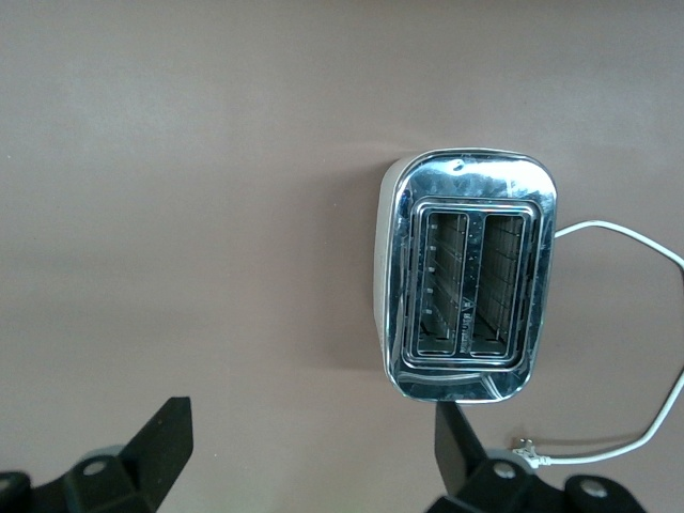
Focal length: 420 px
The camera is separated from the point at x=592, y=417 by 61.3 cm.
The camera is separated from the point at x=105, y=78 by 51.8 cm.
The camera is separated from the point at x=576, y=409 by 61.1 cm.
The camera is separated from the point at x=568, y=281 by 57.1 cm.
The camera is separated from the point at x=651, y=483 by 63.6 cm.
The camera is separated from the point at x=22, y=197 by 54.7 cm.
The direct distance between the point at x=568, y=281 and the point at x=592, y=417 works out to 21.9 cm.
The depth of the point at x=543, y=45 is 51.1 cm.
